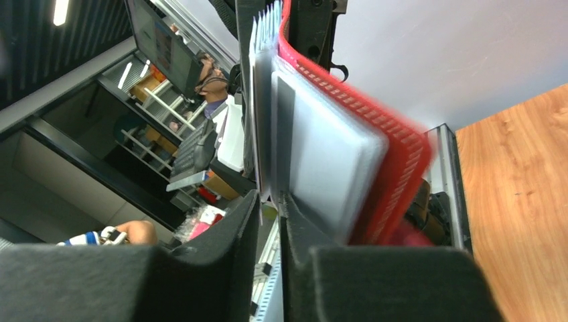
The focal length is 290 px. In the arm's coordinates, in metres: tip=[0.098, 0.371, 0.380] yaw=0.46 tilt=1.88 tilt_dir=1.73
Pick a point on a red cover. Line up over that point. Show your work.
Red cover: at (395, 186)
Where the gripper would land: (269, 197)
Offset right in the picture ≈ 0.054 m
Offset up in the picture ≈ -0.049 m (as if seen from straight overhead; perspective puts the point's pixel above the landing spot)
Picture right, in the arm's axes = (cos(yaw), sin(yaw)) = (cos(0.46), sin(0.46)) = (0.896, 0.444)
Picture up, in the arm's axes = (-sin(yaw), cos(yaw)) = (-0.444, 0.896)
Move = offset right * picture right + offset up * picture up = 0.054 * (0.896, 0.444) + (-0.049) * (-0.444, 0.896) = (0.070, -0.020) m
New position = tip + move = (0.098, 0.371) + (0.070, -0.020) = (0.168, 0.351) m
Length of the move = sqrt(0.070^2 + (-0.020)^2) = 0.073 m
Lined up already (within 0.02 m)? 0.073 >= 0.02, so no
